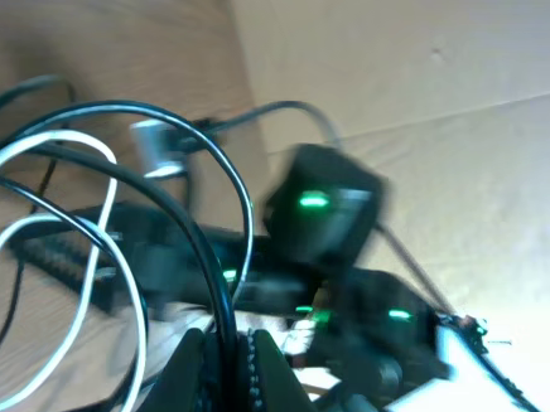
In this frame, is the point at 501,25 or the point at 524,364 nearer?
the point at 501,25

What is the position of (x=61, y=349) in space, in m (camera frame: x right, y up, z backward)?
(-0.201, -0.136, -0.364)

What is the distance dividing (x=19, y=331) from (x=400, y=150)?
72.1cm

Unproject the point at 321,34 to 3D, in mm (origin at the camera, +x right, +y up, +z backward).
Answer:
(89, 339, -824)

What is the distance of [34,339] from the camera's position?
0.356 m

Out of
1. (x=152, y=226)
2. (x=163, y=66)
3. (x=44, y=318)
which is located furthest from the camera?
(x=163, y=66)

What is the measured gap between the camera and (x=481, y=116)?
30.69 inches

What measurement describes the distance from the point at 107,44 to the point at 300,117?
46.8 cm

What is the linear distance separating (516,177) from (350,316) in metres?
0.661

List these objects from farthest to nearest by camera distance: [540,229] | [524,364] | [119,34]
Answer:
[524,364] → [540,229] → [119,34]

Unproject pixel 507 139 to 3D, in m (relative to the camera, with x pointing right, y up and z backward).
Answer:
(0.412, 0.119, -0.777)

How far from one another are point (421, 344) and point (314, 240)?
4.05 inches

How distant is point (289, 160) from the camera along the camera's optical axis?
0.826 ft

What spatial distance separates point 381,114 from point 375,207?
0.631 m

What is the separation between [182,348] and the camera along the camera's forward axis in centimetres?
8.0

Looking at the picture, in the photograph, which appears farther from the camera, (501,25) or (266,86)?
(266,86)

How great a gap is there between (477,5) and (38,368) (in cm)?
83.7

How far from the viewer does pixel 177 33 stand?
2.121ft

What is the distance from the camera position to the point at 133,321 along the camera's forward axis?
47.6 cm

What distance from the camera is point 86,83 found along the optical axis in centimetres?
45.3

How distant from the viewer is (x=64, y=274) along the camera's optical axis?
22.4 cm

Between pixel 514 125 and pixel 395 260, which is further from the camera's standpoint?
pixel 395 260

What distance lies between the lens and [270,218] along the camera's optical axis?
26.0cm
